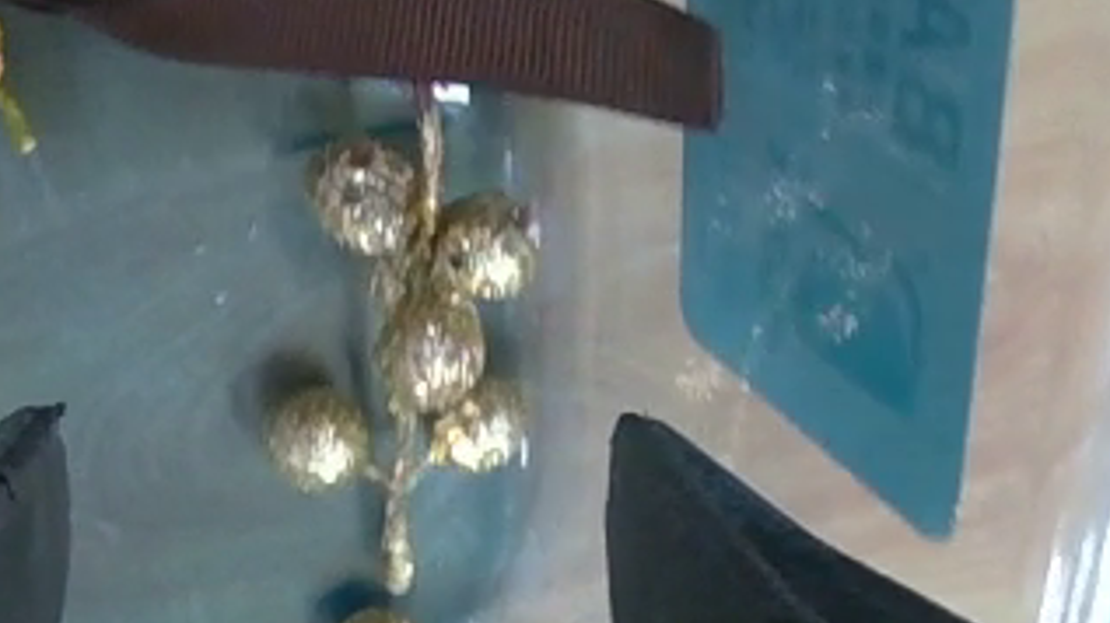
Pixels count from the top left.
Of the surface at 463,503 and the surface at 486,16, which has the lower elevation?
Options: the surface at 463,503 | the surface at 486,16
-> the surface at 463,503
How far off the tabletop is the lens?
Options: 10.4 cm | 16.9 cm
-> 16.9 cm
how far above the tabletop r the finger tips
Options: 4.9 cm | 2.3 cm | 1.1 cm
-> 4.9 cm
